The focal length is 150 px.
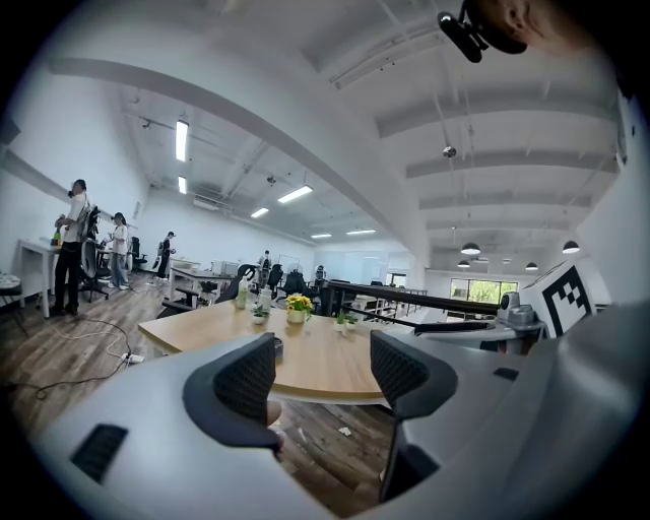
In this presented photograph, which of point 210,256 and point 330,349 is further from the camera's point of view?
point 210,256

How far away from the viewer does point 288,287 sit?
4.891 m

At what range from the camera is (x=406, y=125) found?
6.276 ft

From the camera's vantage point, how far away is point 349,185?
1748 millimetres

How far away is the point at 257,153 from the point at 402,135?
3047mm

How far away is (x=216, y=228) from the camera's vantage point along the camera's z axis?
16.246ft

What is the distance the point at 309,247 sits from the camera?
6616 mm

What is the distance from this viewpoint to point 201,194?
14.156 ft

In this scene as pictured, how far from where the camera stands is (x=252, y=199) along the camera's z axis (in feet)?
17.543

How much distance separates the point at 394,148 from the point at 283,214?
4.868 metres

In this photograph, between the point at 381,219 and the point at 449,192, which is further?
the point at 449,192

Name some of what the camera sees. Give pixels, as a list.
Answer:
- tape (276, 346)

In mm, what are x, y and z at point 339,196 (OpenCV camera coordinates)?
(451, -2000, 4599)

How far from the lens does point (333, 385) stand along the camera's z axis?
1.246 feet

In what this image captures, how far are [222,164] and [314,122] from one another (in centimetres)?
343.5

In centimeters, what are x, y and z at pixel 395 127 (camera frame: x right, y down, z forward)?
(121.3, -229.9, 202.9)

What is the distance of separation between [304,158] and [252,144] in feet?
7.590

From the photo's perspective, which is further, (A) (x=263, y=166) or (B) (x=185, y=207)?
(B) (x=185, y=207)
